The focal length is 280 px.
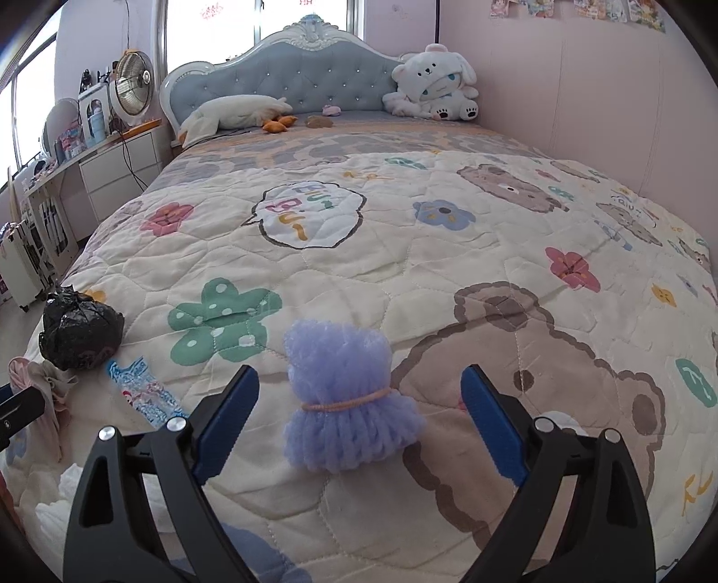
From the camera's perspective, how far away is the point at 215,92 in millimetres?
1203

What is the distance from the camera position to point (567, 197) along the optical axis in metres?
0.49

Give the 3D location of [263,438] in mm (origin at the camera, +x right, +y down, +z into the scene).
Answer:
(-51, 77, 124)

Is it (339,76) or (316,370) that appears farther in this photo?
(339,76)

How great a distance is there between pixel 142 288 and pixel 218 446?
218mm

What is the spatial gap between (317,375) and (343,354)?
13 millimetres

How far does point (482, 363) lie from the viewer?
0.16 meters

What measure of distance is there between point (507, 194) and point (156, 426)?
1.796ft

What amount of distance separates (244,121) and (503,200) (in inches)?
54.23

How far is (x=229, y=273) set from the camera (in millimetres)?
229

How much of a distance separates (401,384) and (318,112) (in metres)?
1.83

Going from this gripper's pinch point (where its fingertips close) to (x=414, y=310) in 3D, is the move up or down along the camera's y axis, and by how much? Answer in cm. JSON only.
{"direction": "up", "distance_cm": 2.3}

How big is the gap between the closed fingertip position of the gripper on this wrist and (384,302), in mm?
82

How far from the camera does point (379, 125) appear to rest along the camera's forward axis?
1157 mm

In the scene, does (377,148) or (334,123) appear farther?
(334,123)

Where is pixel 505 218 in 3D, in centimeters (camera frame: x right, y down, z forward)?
(19.9, -10.1, 33.5)

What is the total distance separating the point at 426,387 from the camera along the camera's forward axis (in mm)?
151

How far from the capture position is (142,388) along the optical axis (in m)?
0.13

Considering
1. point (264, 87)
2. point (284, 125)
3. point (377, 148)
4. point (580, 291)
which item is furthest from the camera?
point (264, 87)

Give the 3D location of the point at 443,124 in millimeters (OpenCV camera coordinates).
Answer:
(492, -992, 1375)

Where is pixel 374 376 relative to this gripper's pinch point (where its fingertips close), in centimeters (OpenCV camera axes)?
(0.4, -0.1, -1.8)

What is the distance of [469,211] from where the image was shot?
1.121 feet

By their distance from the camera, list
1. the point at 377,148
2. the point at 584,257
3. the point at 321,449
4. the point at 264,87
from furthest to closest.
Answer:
the point at 264,87 → the point at 377,148 → the point at 584,257 → the point at 321,449

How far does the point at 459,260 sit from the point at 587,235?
0.968 feet

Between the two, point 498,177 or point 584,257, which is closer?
point 584,257

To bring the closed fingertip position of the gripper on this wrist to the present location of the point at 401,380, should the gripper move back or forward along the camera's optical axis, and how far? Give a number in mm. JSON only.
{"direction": "forward", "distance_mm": 26}

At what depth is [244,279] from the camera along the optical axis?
0.22 meters
